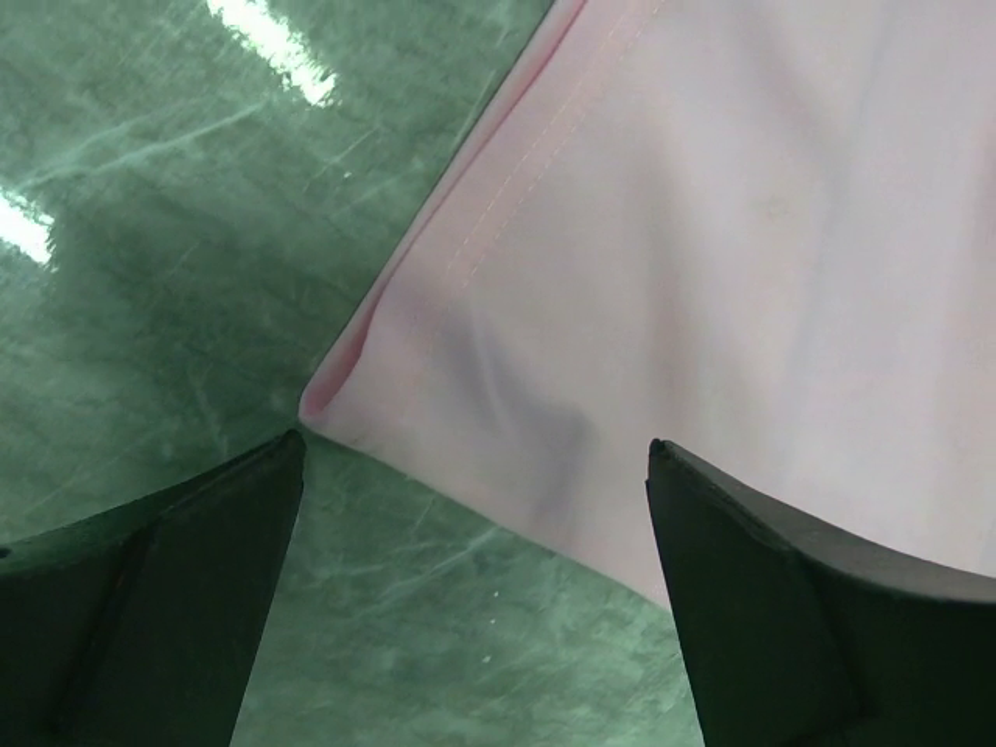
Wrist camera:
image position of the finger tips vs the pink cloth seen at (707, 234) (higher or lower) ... lower
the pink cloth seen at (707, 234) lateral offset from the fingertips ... 0.07 m to the right
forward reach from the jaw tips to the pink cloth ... 0.06 m
